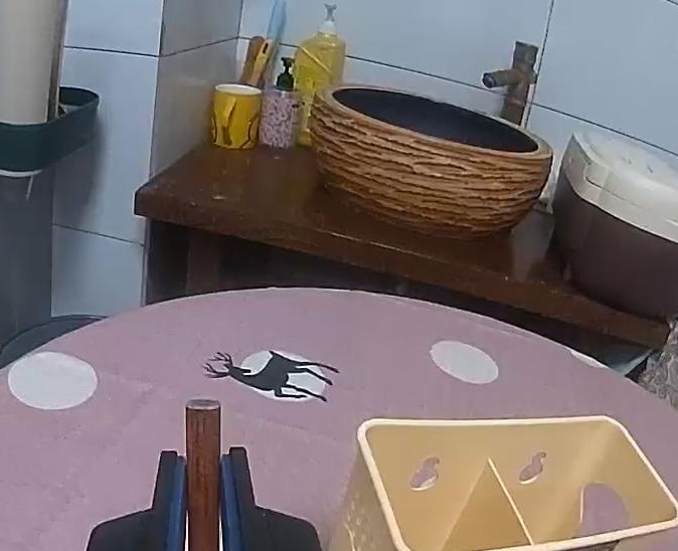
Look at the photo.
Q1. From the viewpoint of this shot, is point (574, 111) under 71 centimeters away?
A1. No.

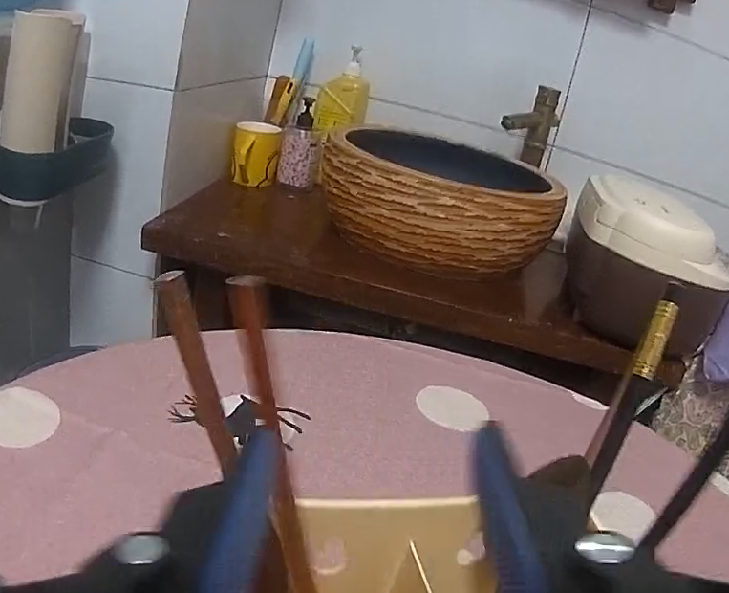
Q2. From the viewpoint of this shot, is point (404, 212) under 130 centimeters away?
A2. Yes.

